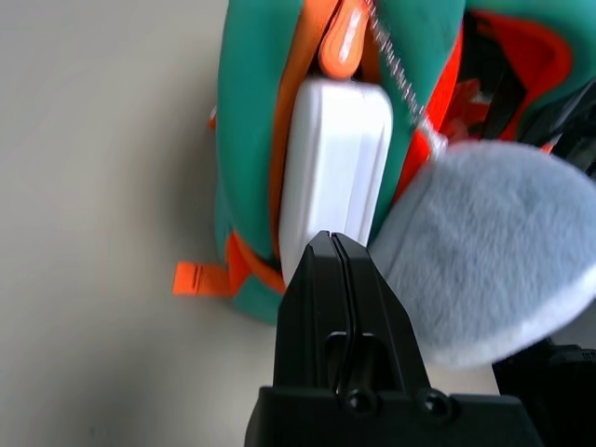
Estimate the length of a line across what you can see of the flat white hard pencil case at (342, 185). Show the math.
Real size ≈ 3.4 cm
Edges: (284, 179), (378, 190)
Size in the image = √((378 - 284)² + (190 - 179)²) = 95 px
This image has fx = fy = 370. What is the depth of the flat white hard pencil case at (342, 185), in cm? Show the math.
Depth = focal length · real size / size in the image = 370 · 3.4 / 95 = 13.2 cm
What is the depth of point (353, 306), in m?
0.091
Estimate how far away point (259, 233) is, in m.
0.151
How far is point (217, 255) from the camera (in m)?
0.300
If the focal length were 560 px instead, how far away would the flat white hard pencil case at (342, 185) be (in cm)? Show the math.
Depth = focal length · real size / size in the image = 560 · 3.4 / 95 = 20.0 cm
